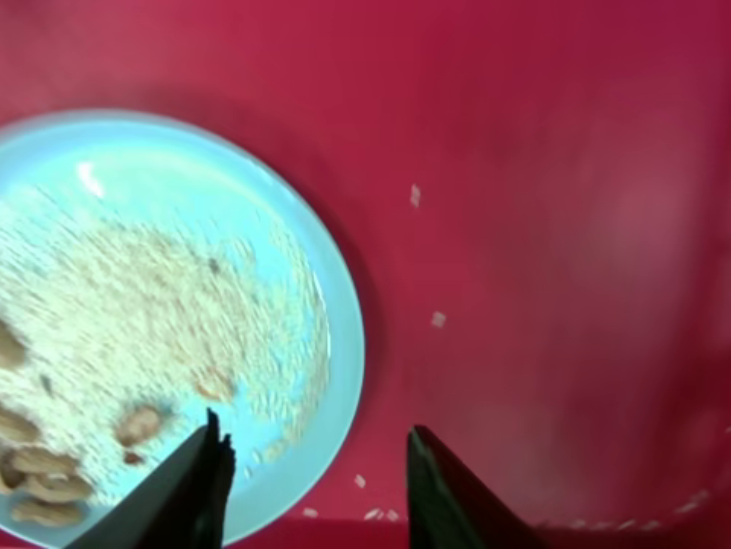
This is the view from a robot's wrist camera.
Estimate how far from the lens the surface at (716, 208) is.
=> 23.8 cm
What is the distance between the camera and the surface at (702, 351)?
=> 25.4 cm
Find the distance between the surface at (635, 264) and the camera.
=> 23.7 cm
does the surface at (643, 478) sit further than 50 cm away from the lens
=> nope
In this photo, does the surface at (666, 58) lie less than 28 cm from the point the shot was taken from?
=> yep
